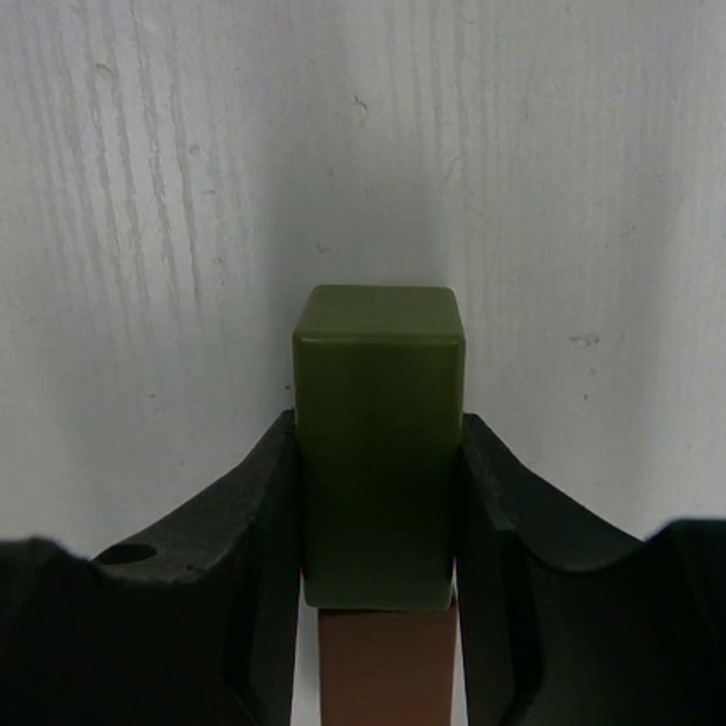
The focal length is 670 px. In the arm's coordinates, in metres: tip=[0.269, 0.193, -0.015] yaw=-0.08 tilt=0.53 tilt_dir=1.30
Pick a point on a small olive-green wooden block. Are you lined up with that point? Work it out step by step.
Small olive-green wooden block: pixel (379, 351)
Spot straight below the gripper: (384, 409)
Error right in the image ≈ -0.004 m
Error up in the image ≈ 0.025 m
Image right, in the arm's axes = (cos(yaw), sin(yaw)) = (cos(-0.08), sin(-0.08)) = (0.997, -0.080)
Image up, in the arm's axes = (-sin(yaw), cos(yaw)) = (0.080, 0.997)
Move = error right * image right + error up * image up = -0.004 * (0.997, -0.080) + 0.025 * (0.080, 0.997) = (-0.002, 0.025) m
Target = tip + move = (0.269, 0.193) + (-0.002, 0.025) = (0.267, 0.218) m
Distance to move = sqrt((-0.002)^2 + 0.025^2) = 0.025 m
Lined up (within 0.02 m)? 0.025 >= 0.02, so no
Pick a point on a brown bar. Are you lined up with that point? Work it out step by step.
Brown bar: pixel (385, 662)
Spot straight below the gripper: (384, 409)
Error right in the image ≈ -0.002 m
Error up in the image ≈ -0.046 m
Image right, in the arm's axes = (cos(yaw), sin(yaw)) = (cos(-0.08), sin(-0.08)) = (0.997, -0.080)
Image up, in the arm's axes = (-sin(yaw), cos(yaw)) = (0.080, 0.997)
Move = error right * image right + error up * image up = -0.002 * (0.997, -0.080) + (-0.046) * (0.080, 0.997) = (-0.006, -0.046) m
Target = tip + move = (0.269, 0.193) + (-0.006, -0.046) = (0.263, 0.147) m
Distance to move = sqrt((-0.006)^2 + (-0.046)^2) = 0.046 m
Lined up (within 0.02 m)? 0.046 >= 0.02, so no
